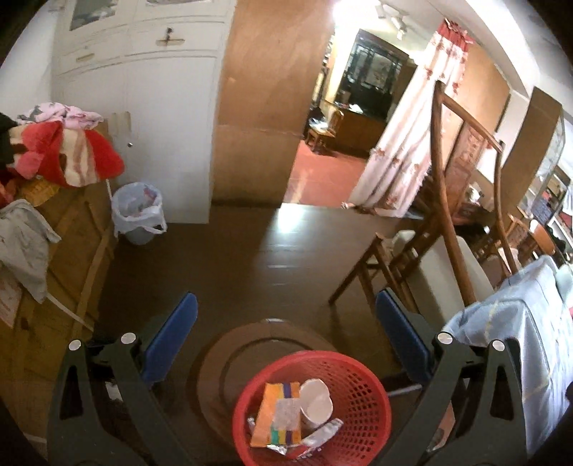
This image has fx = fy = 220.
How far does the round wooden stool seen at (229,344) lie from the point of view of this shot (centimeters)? 40 cm from the camera.
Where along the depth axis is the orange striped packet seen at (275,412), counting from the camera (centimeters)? It's about 22 cm away.
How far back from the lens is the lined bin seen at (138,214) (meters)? Maybe 0.78 m.
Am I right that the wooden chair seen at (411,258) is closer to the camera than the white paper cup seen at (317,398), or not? No.
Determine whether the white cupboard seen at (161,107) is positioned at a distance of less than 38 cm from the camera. No.
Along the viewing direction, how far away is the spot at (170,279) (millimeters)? Close to 861 mm.
